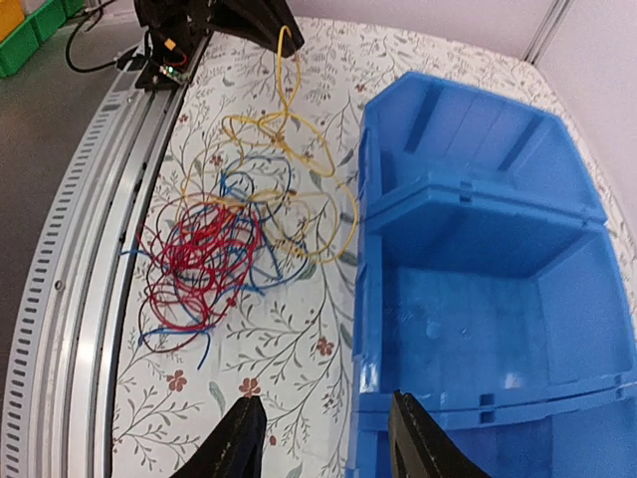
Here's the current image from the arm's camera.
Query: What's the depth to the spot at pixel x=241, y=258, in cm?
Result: 31.4 cm
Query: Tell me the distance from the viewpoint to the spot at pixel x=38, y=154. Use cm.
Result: 34.8 cm
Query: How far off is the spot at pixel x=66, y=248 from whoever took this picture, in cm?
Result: 29.2 cm
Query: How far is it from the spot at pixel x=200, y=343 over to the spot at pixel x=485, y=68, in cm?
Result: 66.8 cm
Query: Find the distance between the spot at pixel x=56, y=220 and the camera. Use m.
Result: 0.305 m
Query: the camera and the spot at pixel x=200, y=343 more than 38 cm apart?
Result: no
